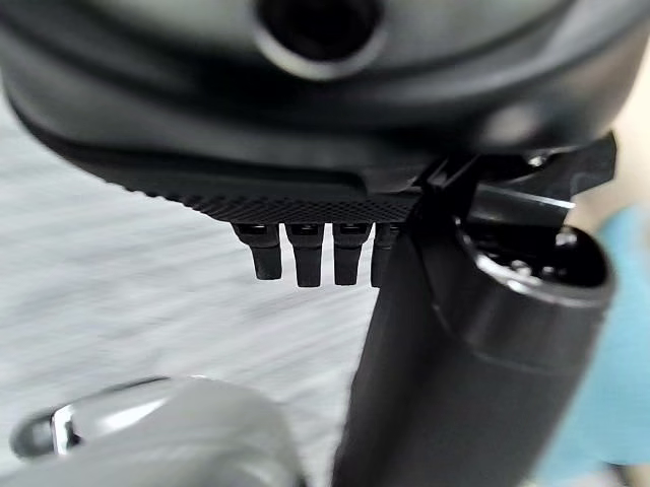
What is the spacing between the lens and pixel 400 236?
0.078 metres

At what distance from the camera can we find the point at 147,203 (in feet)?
1.971

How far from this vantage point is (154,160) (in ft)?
0.197

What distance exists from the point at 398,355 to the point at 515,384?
0.081 ft

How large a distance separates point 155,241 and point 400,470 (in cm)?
63.4

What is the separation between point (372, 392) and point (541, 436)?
0.040m

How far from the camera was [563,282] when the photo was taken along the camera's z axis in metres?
0.062

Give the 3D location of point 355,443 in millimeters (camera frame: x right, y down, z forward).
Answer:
(5, 57, 93)

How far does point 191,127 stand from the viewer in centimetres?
5.5

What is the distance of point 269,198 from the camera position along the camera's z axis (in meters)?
0.075

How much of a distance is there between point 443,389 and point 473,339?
0.049 ft

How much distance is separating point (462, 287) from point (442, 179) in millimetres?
23

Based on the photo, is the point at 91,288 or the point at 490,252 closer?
the point at 490,252

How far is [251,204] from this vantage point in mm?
80

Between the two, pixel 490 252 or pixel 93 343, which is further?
pixel 93 343

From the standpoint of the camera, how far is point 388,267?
8.2 cm

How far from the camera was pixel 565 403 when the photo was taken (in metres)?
0.067

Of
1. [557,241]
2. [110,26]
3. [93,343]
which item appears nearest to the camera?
[110,26]

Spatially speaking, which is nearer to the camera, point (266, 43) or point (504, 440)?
point (266, 43)

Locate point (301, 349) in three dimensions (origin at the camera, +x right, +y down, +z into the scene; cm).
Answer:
(-7.6, 18.5, 60.4)

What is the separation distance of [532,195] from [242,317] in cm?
59.3

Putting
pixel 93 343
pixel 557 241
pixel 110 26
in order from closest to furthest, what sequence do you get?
pixel 110 26 → pixel 557 241 → pixel 93 343

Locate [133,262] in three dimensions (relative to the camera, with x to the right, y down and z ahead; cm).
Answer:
(-38.5, 1.3, 57.6)
